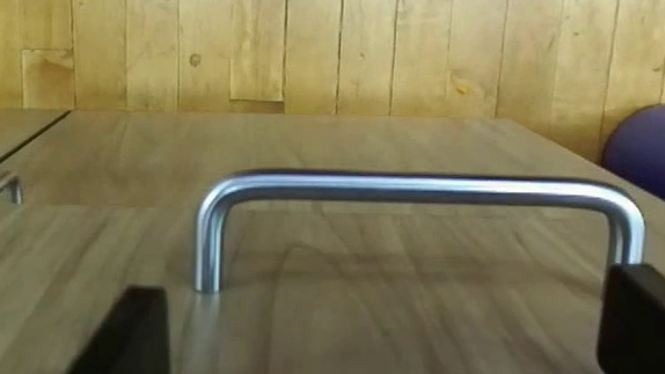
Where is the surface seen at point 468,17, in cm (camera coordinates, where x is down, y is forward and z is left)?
(-17.9, 93.2, -14.1)

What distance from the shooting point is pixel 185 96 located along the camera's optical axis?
920 mm

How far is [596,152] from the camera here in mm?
978

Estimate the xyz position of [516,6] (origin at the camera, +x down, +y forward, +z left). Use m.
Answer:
(-0.191, 0.934, -0.190)

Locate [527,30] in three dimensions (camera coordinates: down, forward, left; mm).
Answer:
(-166, 942, -204)

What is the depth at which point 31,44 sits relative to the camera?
892 mm

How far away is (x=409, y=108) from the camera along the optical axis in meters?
0.95

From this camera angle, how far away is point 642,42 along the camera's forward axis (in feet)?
3.14

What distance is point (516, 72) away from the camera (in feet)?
3.12

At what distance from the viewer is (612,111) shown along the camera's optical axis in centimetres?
97.0

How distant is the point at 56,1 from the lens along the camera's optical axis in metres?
0.89

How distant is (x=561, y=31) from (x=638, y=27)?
0.264ft

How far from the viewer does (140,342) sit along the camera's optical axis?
0.435ft
